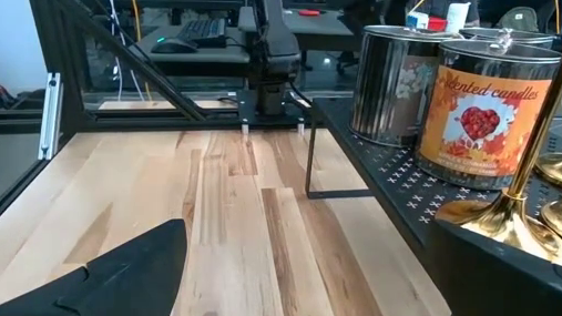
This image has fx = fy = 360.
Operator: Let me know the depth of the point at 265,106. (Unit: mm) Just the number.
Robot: 702
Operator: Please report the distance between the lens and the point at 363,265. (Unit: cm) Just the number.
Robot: 37.3
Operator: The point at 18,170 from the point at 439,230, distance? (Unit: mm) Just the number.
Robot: 603
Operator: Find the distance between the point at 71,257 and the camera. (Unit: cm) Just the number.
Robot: 36.4
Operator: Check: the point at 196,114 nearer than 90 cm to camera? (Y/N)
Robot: Y
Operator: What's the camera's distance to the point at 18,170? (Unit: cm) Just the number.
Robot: 52.1
